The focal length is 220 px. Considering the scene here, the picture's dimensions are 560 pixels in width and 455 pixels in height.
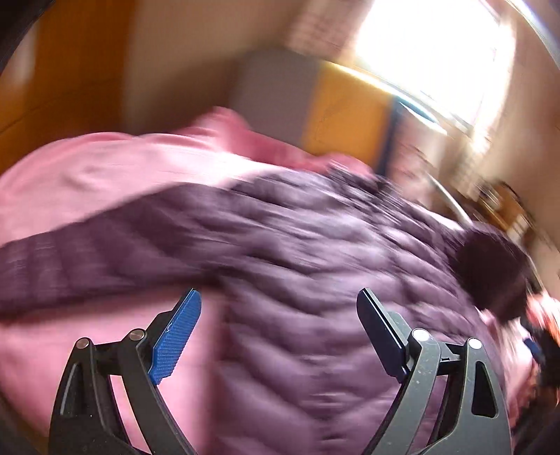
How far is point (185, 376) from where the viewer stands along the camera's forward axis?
0.465 feet

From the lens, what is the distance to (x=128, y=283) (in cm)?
18.3

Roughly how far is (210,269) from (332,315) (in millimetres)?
134

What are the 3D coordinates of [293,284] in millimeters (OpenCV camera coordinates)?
(15, 53, 230)

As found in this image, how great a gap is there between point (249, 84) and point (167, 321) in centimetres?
102.3

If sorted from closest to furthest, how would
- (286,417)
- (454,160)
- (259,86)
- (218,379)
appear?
1. (286,417)
2. (218,379)
3. (259,86)
4. (454,160)

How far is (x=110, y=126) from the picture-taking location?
91.0 cm

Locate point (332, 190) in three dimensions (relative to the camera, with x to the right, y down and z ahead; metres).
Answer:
(0.099, -0.081, 0.388)

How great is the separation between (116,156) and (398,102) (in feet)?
4.012

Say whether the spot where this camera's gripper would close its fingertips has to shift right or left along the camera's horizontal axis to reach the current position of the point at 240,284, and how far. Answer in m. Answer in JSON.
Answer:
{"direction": "left", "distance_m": 0.038}

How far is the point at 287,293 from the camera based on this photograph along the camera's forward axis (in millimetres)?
216

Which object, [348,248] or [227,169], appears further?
[227,169]

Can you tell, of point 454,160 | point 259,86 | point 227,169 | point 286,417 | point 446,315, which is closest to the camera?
point 286,417

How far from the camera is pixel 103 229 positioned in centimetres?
21.8

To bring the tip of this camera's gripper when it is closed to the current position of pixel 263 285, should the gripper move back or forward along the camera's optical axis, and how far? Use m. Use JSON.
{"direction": "forward", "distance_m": 0.082}

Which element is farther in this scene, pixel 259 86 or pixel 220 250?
pixel 259 86

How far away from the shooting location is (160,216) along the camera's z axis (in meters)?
0.245

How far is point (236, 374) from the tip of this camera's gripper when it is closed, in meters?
0.084

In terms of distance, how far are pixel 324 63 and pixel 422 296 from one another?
3.407 ft

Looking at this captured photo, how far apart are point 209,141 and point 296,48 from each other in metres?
0.782

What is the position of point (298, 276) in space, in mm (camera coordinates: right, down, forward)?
(22, 47, 243)

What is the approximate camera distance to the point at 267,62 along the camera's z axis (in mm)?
763

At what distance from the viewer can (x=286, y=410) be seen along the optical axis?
0.411ft

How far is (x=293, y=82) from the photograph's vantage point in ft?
2.663

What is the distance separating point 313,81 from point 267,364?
3.473 ft

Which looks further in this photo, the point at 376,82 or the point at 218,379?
the point at 376,82

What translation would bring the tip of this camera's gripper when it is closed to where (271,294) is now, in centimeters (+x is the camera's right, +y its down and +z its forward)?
(-0.7, 2.3, 7.5)
